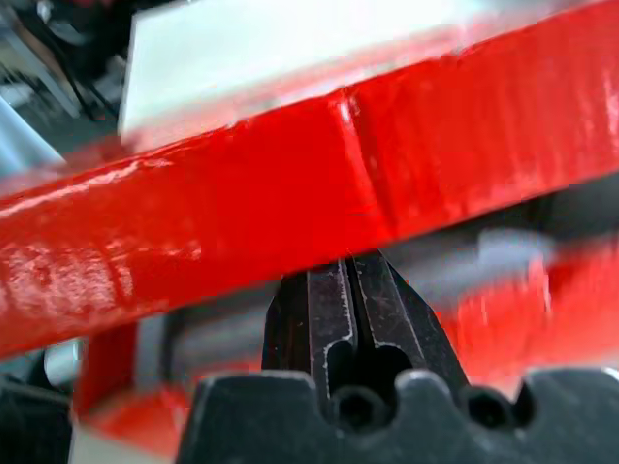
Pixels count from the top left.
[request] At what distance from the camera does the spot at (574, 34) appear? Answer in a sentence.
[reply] Seen from the camera, the spot at (574, 34) lies at a depth of 0.072 meters.
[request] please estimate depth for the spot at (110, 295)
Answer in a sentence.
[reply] From where the picture was taken, the spot at (110, 295) is about 0.076 meters away.
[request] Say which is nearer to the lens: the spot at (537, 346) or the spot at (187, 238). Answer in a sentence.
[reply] In the depth comparison of the spot at (537, 346) and the spot at (187, 238), the closer one is the spot at (187, 238).
